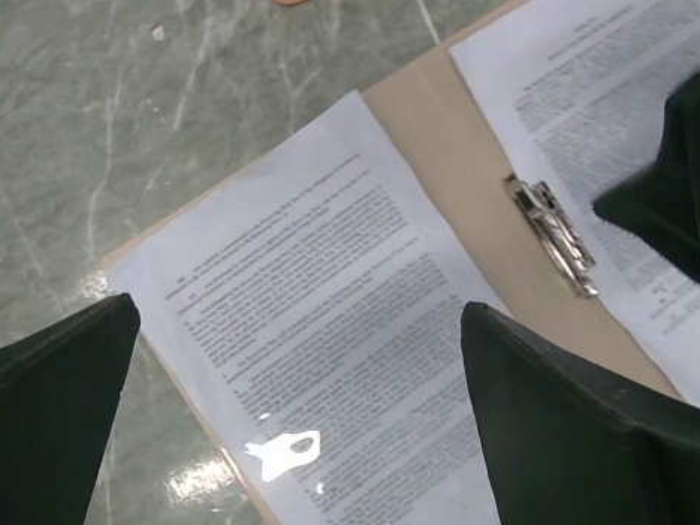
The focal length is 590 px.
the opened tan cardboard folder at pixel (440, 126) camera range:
0.410 meters
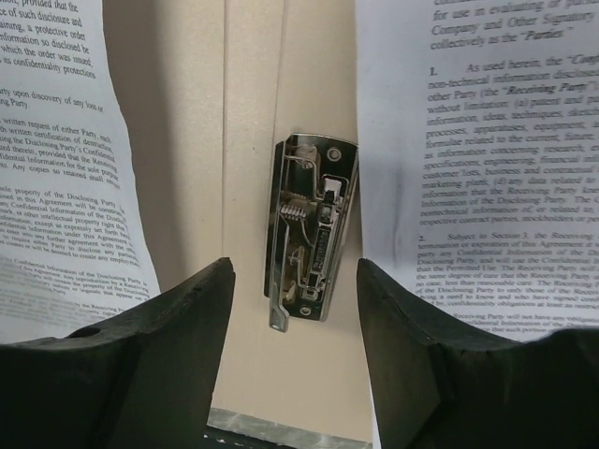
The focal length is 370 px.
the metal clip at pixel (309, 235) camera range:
0.168 meters
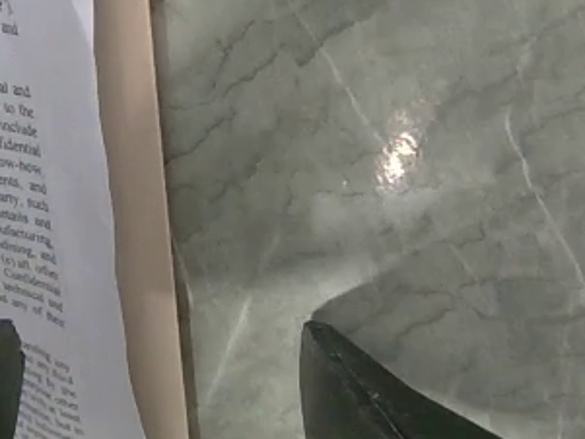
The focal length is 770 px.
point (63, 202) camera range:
0.160 meters
